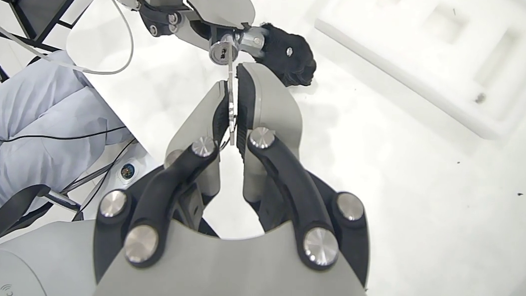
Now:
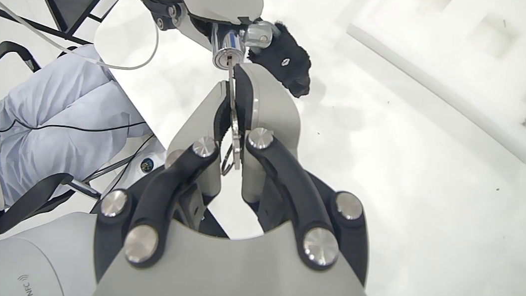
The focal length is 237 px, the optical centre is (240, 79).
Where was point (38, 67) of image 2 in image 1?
[6, 77]
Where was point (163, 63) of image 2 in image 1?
[139, 65]
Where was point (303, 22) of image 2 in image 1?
[274, 19]
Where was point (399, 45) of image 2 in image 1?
[362, 36]
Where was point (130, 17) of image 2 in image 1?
[102, 21]
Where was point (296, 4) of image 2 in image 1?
[267, 2]
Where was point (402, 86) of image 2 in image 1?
[367, 75]
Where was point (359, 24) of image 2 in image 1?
[326, 19]
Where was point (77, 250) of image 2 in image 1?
[60, 258]
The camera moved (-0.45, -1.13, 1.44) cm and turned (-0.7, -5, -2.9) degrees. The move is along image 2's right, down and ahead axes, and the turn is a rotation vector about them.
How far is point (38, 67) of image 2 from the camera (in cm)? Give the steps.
In image 1: (6, 77)
Lens distortion: too large to triangulate
Estimated depth ≈ 85.0 cm
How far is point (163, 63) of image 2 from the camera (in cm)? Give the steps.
In image 1: (139, 65)
Lens distortion: small
Without the rotation = (139, 65) rotated by (0.7, 5, 2.9) degrees = (163, 58)
Parallax in y = 58 - 63 = -5 px, too small to triangulate
Estimated depth ≈ 51.2 cm
